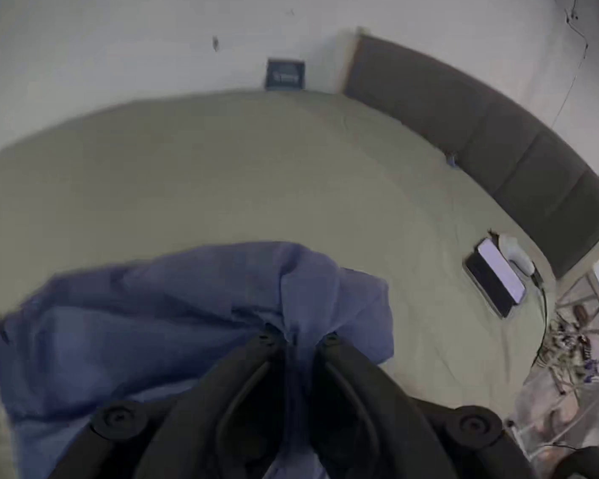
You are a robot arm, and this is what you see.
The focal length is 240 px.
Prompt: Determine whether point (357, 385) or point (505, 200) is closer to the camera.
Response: point (357, 385)

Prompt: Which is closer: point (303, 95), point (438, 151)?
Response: point (438, 151)

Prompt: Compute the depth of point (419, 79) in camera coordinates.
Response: about 62 cm

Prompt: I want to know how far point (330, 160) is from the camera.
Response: about 50 cm

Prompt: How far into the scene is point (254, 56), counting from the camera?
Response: about 73 cm

